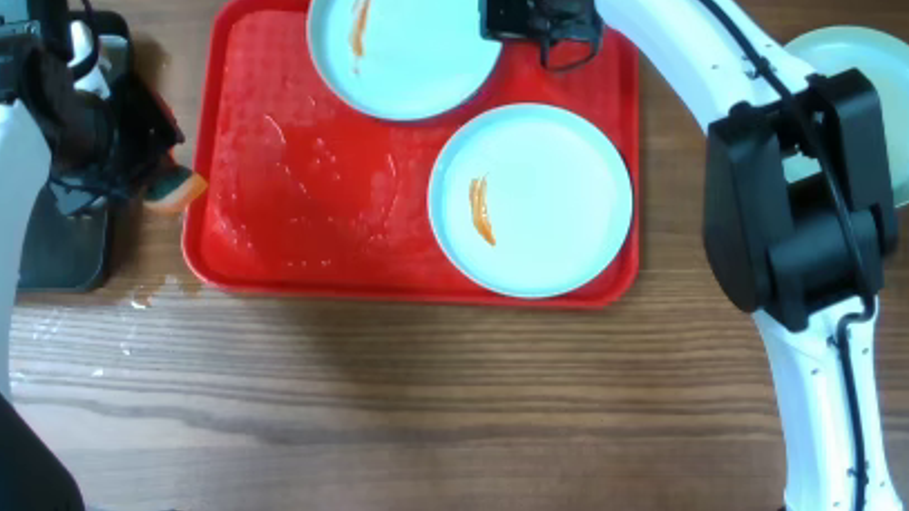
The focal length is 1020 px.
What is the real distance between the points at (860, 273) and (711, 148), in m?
0.12
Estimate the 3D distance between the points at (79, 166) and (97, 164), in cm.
1.2
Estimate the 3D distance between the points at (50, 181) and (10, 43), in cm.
19.4
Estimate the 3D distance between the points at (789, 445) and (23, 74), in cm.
52.3
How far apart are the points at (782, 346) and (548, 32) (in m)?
0.37
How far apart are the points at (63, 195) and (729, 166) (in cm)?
46.5
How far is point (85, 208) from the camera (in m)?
0.73
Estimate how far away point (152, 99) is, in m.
0.72
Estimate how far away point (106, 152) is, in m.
0.69
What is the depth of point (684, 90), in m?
0.63
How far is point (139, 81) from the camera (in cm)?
72.8
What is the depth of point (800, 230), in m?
0.57
